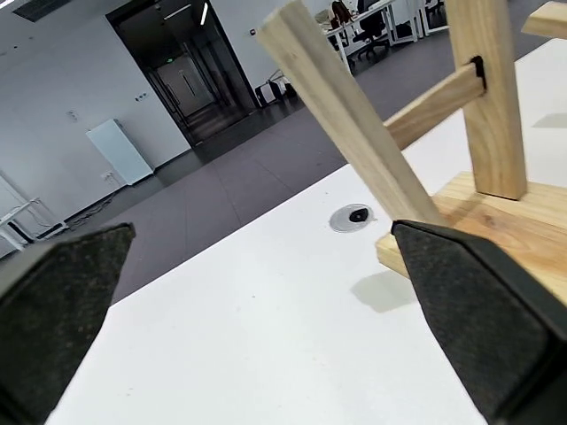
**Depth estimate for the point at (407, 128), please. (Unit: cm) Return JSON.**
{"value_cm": 21.4}

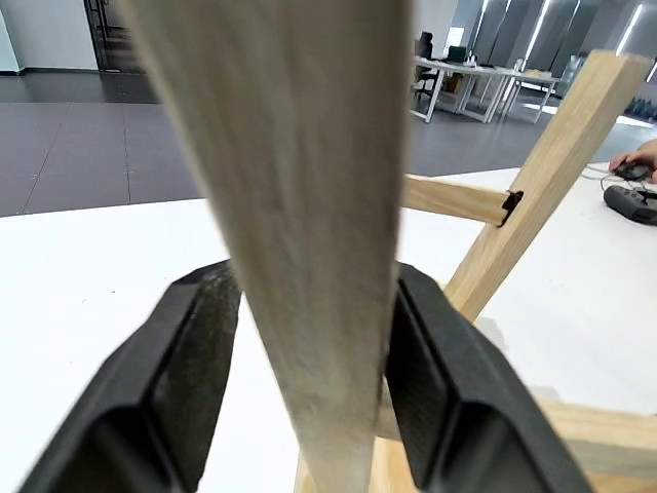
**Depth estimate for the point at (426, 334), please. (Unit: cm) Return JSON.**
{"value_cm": 6.1}

